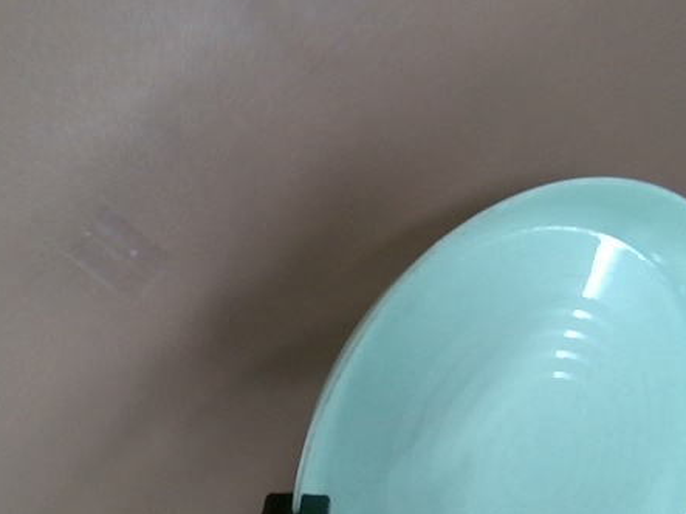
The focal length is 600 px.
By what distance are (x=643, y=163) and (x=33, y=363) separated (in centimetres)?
23.2

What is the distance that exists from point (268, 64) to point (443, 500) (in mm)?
150

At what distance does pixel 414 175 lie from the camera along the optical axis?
0.213 m

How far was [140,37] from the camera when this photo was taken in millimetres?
192

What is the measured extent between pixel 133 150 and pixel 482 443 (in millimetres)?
146

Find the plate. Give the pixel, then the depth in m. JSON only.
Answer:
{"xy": [561, 423], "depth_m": 0.193}

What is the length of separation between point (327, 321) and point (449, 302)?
6.4cm

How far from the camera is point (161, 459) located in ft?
0.725

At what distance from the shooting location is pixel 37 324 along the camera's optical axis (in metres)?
0.205

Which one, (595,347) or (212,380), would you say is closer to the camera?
(595,347)

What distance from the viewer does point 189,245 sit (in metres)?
0.207

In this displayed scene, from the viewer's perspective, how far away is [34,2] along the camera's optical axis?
186 millimetres

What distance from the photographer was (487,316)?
175 mm

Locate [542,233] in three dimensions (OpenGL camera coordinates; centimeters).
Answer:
(5.8, 0.7, -17.5)

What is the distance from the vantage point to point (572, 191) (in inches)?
6.62

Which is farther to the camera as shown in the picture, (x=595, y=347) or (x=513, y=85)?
(x=513, y=85)

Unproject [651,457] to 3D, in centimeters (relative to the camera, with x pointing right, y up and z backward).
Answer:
(10.8, -7.0, -20.6)
